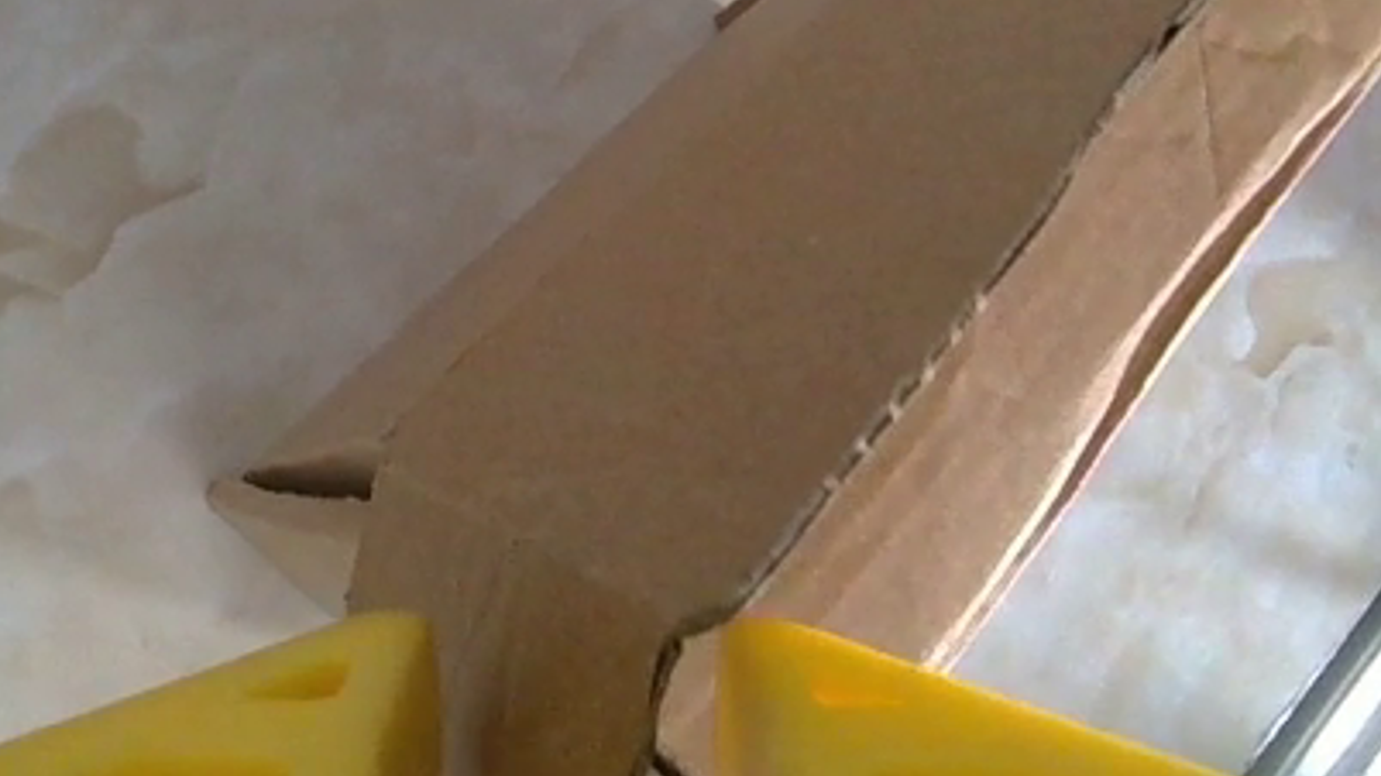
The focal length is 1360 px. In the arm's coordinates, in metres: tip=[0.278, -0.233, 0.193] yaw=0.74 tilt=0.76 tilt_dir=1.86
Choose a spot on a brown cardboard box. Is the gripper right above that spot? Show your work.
Brown cardboard box: at (815, 341)
Where the gripper would land: (579, 683)
Gap right in the image ~ 0.015 m
Gap up in the image ~ 0.023 m
Image right, in the arm's axes = (cos(yaw), sin(yaw)) = (cos(0.74), sin(0.74)) = (0.738, 0.674)
Image up, in the arm's axes = (-sin(yaw), cos(yaw)) = (-0.674, 0.738)
Move = gap right * image right + gap up * image up = 0.015 * (0.738, 0.674) + 0.023 * (-0.674, 0.738) = (-0.004, 0.027) m
New position = tip + move = (0.278, -0.233) + (-0.004, 0.027) = (0.274, -0.206) m
Length of the move = sqrt((-0.004)**2 + 0.027**2) = 0.027 m
Lined up (within 0.02 m)? 0.027 >= 0.02, so no
